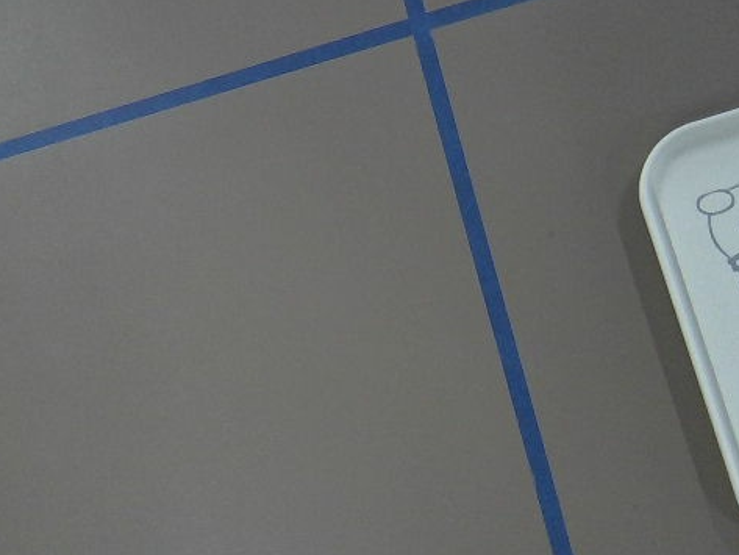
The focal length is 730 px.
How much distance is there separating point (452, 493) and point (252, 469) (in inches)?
4.25

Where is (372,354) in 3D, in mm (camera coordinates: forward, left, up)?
(392, -2, -41)

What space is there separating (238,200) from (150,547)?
199mm

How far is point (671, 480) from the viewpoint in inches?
14.72

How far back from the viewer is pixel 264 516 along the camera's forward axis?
0.389 m

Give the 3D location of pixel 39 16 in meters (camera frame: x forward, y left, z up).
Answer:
(0.423, 0.195, 0.155)

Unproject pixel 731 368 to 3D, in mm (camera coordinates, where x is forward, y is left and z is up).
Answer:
(375, -181, -46)

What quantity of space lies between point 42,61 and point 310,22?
16.0cm

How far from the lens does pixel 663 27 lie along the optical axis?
1.291 feet

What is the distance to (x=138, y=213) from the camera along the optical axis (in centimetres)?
40.9

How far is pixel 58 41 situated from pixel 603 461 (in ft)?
1.260

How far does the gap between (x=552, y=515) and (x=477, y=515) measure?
0.124 feet

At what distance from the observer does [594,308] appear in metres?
0.384

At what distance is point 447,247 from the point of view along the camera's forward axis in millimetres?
393

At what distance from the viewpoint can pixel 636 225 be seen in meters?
0.386

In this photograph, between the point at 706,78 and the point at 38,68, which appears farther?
the point at 38,68

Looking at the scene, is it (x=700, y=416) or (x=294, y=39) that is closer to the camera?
(x=700, y=416)

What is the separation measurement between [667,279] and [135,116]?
0.301 m

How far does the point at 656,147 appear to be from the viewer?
0.375 metres

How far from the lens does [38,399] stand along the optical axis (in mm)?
404
